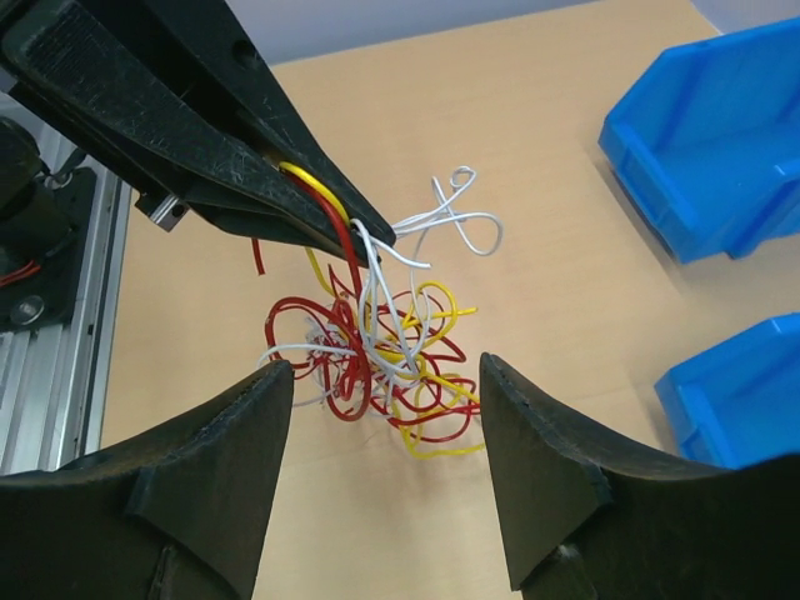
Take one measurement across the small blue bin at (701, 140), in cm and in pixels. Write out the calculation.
Real span ≈ 17.5 cm
Edges: (700, 43), (700, 258)
Span in pixels = 258 - 43 = 215 px
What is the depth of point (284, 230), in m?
0.190
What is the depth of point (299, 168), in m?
0.171
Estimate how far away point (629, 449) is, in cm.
7.8
